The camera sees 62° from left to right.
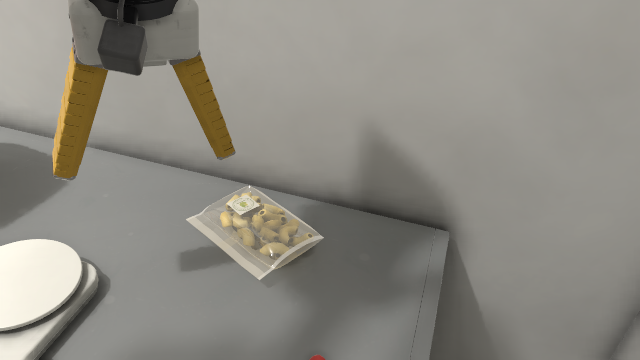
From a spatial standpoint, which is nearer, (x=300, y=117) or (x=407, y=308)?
(x=407, y=308)

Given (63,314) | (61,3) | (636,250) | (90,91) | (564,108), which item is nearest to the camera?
(90,91)

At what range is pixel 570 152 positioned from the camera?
58.2 centimetres

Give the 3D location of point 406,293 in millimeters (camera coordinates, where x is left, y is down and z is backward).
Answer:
(-96, 126, -587)

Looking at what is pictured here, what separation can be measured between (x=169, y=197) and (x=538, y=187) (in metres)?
0.462

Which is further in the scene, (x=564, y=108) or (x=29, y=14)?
(x=29, y=14)

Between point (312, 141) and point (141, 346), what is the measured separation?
1.024ft

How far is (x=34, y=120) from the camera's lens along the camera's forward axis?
0.806 m

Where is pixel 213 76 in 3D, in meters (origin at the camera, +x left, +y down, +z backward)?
(0.134, -0.130, -0.665)

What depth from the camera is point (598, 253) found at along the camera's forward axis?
0.642 m

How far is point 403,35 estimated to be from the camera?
565 millimetres

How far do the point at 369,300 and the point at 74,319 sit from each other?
0.999ft

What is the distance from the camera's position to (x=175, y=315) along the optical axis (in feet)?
1.789

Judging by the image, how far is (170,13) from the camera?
0.372 m

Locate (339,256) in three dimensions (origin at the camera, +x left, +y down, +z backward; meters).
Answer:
(-0.023, 0.091, -0.629)

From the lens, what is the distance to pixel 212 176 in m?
0.745

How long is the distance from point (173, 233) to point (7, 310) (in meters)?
0.196

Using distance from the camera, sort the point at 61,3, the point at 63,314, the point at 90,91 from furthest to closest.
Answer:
the point at 61,3, the point at 63,314, the point at 90,91

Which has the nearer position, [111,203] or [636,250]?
[636,250]

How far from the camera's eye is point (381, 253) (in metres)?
0.637

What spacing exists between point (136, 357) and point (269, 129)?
0.316 metres

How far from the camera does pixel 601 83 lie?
0.532 metres

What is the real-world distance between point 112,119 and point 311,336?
439mm
